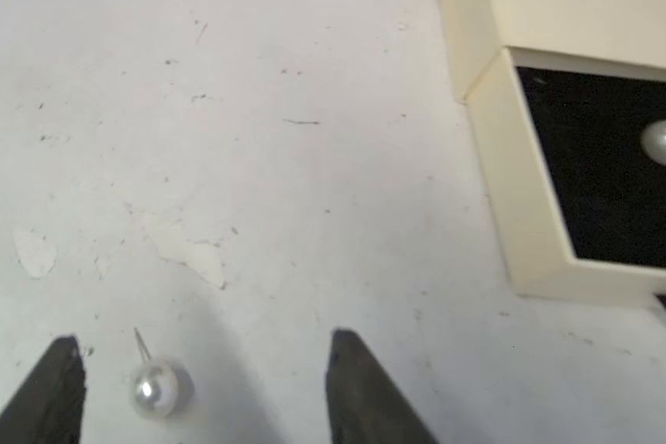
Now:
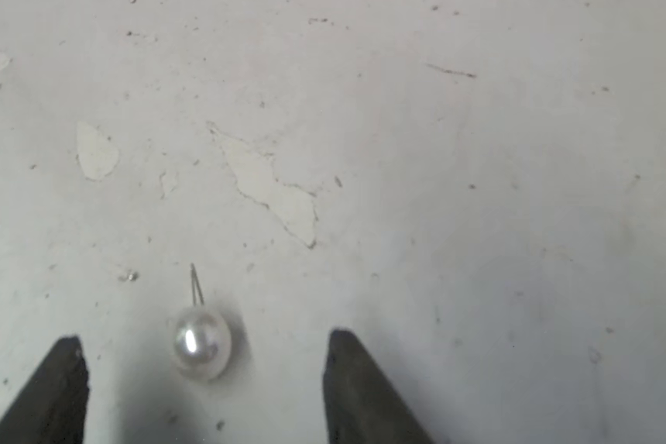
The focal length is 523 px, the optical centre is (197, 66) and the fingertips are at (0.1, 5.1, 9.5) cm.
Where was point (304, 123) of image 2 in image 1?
[202, 188]
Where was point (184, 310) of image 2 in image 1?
[136, 367]
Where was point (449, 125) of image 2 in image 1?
[305, 166]
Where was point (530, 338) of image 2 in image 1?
[377, 314]
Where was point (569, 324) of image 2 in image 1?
[400, 296]
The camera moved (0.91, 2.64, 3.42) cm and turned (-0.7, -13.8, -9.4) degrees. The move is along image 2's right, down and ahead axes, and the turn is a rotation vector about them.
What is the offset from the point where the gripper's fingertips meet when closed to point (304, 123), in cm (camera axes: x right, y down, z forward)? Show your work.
Match in image 1: (202, 188)
Lens distortion: small, but non-square pixels can throw off triangulation
Estimated depth ≈ 14.6 cm
Right of the camera = (x − centre x) × depth ÷ focal length = (304 − 197) × 14.6 ÷ 523 = 3.0 cm
Down from the camera = (y − centre y) × depth ÷ focal length = (123 − 66) × 14.6 ÷ 523 = 1.6 cm
Offset = (right, down, depth) − fingertips = (3.0, 1.6, 14.6) − (0.1, 5.1, 9.5) = (2.9, -3.5, 5.1) cm
Is that point where the fingertips would close? no
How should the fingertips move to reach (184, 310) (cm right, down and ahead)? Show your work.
Match in image 1: (136, 367)
Lens distortion: small, but non-square pixels can throw off triangulation
Estimated depth ≈ 12.1 cm
Right of the camera ≈ -0.3 cm
Down from the camera ≈ 5.3 cm
Offset = (right, down, depth) − fingertips = (-0.3, 5.3, 12.1) − (0.1, 5.1, 9.5) = (-0.4, 0.2, 2.6) cm
Is that point where the fingertips would close? no
